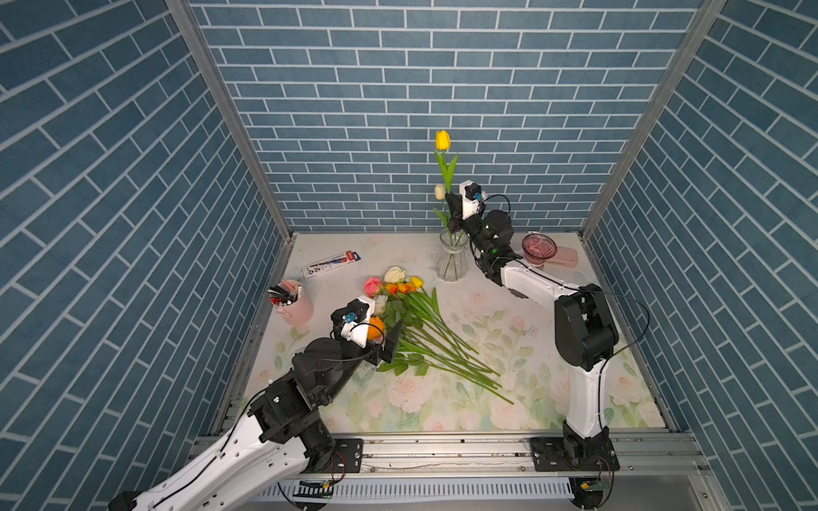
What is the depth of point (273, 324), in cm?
98.4
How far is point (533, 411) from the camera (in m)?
0.82
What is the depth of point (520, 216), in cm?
121.0
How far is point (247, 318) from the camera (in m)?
1.00
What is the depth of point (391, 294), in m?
0.98
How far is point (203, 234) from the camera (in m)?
0.80
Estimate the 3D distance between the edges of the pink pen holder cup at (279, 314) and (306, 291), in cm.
9.9
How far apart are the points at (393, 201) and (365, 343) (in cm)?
68.5
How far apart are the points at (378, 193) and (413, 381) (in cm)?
65.5
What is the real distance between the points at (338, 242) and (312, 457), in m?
0.76
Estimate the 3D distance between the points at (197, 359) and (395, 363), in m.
0.49
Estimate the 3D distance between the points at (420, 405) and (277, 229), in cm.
84.5
